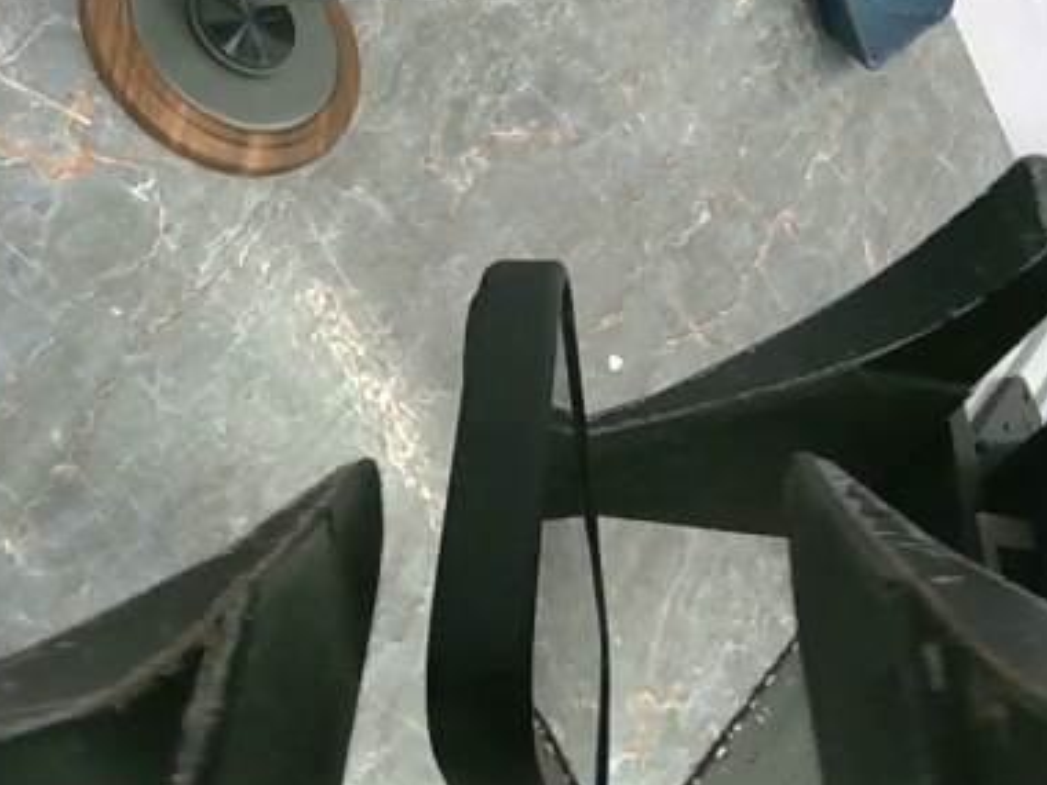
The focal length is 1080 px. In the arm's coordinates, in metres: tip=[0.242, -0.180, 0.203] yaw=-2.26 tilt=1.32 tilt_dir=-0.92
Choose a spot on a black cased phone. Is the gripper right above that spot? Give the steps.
Black cased phone: at (508, 607)
Spot straight below the gripper: (569, 474)
Offset right in the picture ≈ -0.018 m
Offset up in the picture ≈ -0.021 m
Picture right, in the arm's axes = (cos(yaw), sin(yaw)) = (cos(-2.26), sin(-2.26)) = (-0.636, -0.772)
Picture up, in the arm's axes = (-sin(yaw), cos(yaw)) = (0.772, -0.636)
Move = offset right × picture right + offset up × picture up = -0.018 × (-0.636, -0.772) + (-0.021) × (0.772, -0.636) = (-0.005, 0.027) m
Target = tip + move = (0.242, -0.180) + (-0.005, 0.027) = (0.237, -0.153) m
Distance to move = √((-0.005)² + 0.027²) = 0.027 m
Lined up (within 0.02 m)? 0.027 ≥ 0.02, so no
